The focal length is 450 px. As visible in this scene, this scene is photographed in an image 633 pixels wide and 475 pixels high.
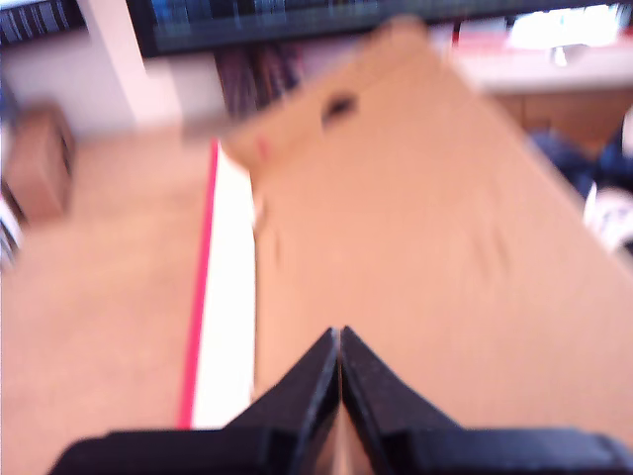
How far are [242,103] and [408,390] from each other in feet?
1.66

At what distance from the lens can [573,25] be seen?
0.44m

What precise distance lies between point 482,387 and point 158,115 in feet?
1.60

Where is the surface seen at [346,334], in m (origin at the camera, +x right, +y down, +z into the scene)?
(0.005, 0.025, 0.125)

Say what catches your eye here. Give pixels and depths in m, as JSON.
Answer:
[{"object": "blurred tan cardboard sheet", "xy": [415, 248], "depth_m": 0.251}]

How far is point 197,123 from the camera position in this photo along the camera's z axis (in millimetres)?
551

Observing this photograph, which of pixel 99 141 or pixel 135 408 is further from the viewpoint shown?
pixel 99 141

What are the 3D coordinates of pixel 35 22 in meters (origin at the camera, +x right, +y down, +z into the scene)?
(-0.264, -0.203, 0.403)

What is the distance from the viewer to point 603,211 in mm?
263

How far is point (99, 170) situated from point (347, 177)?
0.30m

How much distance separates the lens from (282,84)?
0.51 m

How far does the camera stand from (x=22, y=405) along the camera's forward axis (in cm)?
28.1

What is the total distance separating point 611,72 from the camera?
39.3cm

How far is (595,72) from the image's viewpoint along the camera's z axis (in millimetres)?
392

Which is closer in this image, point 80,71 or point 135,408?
point 135,408

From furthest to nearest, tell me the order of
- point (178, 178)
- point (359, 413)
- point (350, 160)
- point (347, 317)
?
point (178, 178) > point (350, 160) > point (347, 317) > point (359, 413)

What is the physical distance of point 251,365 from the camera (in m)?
0.27

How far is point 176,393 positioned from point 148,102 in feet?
1.22
